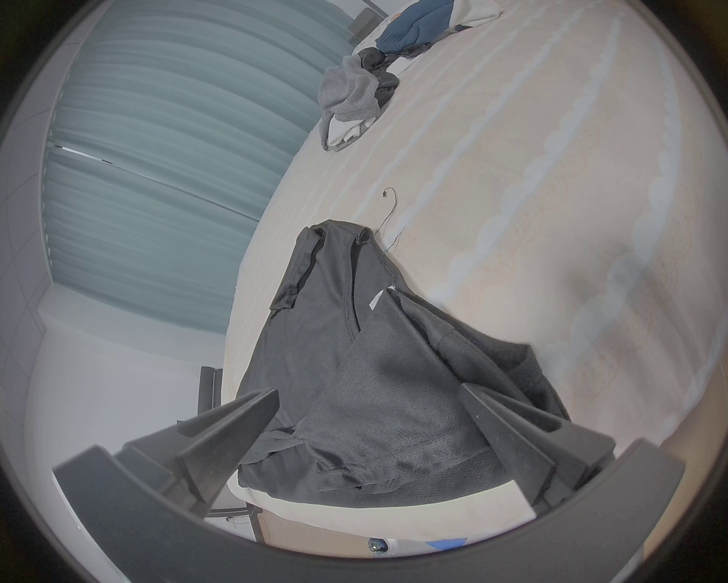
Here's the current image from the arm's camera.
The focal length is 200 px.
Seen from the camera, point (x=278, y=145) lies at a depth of 1.16 metres.
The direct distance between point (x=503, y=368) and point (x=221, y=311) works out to 2.63 metres.
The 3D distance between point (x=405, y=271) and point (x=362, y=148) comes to 0.26 metres.
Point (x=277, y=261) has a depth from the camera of 0.46 metres.
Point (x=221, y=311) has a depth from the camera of 2.03 metres.
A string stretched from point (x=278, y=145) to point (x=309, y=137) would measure 0.51 metres.
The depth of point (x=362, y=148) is 0.28 metres.
